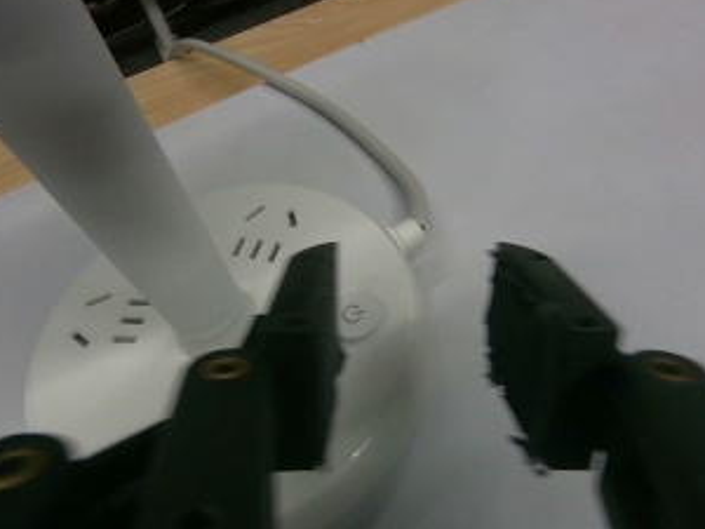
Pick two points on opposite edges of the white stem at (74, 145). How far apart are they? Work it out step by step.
Physical size ≈ 2.2 cm
Opposite edges: (38, 178), (131, 95)
Apparent size = √((131 − 38)² + (178 − 95)²) = 125 px
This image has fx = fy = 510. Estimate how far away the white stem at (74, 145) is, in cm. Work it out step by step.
Depth = focal length × physical size / apparent size = 510 × 2.2 / 125 = 9.0 cm
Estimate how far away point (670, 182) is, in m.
0.196
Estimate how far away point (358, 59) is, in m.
0.269
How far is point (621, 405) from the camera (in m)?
0.068
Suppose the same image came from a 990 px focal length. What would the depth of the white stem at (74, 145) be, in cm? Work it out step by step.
Depth = focal length × physical size / apparent size = 990 × 2.2 / 125 = 17.4 cm
